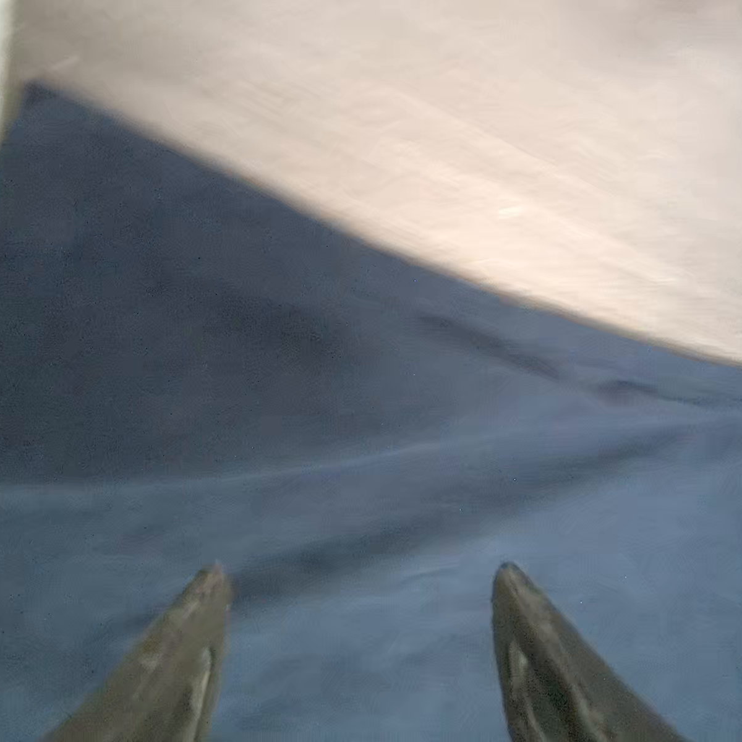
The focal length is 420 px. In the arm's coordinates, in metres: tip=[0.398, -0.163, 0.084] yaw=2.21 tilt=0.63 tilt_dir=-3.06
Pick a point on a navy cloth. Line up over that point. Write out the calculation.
Navy cloth: at (198, 384)
Spot straight below the gripper: (278, 513)
Error right in the picture ≈ -0.029 m
Error up in the picture ≈ 0.046 m
Picture right, in the arm's axes = (cos(yaw), sin(yaw)) = (cos(2.21), sin(2.21)) = (-0.597, 0.803)
Picture up, in the arm's axes = (-sin(yaw), cos(yaw)) = (-0.803, -0.597)
Move = error right × picture right + error up × picture up = -0.029 × (-0.597, 0.803) + 0.046 × (-0.803, -0.597) = (-0.020, -0.051) m
Goal = tip + move = (0.398, -0.163) + (-0.020, -0.051) = (0.378, -0.214) m
Distance to move = √((-0.020)² + (-0.051)²) = 0.055 m
Lined up before moving (within 0.02 m)? 0.055 ≥ 0.02, so no
